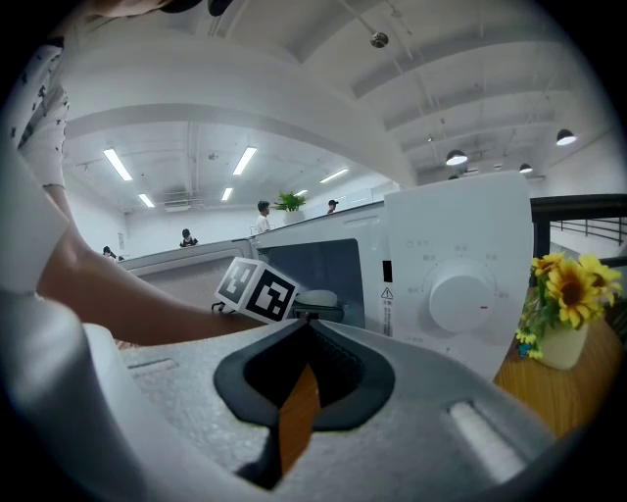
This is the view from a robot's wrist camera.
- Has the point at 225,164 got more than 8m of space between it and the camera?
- No.
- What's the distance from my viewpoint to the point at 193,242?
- 291.1cm.
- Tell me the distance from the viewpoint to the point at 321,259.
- 53.9cm.
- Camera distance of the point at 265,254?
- 38.3cm.
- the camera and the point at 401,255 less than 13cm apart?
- Yes.
